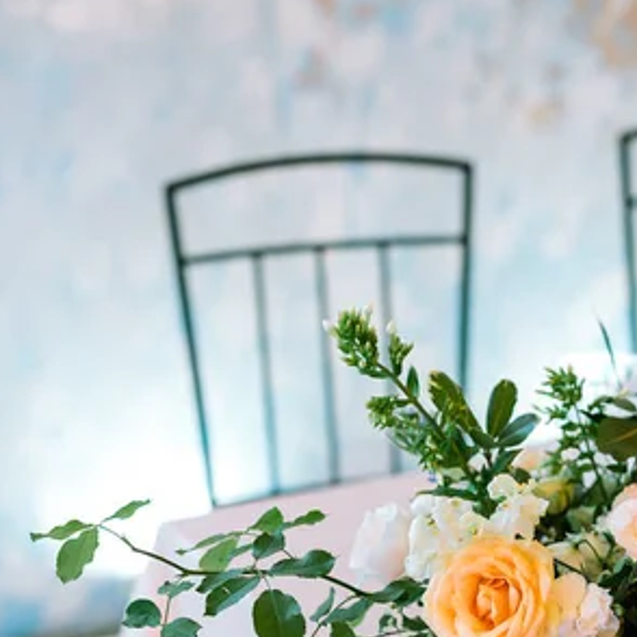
estimated depth of the point at (369, 83):
297 centimetres
lens-to-peach rose near (495, 603) distance:
122 centimetres
closer one (the vertical chair bar near (189, 341), the white flower near (581, 618)):
the white flower
the metal chair near (321, 287) camera range:
258 centimetres
depth at the chair backrest near (308, 282):
302 centimetres
the point at (63, 629) camera distance:
303 centimetres
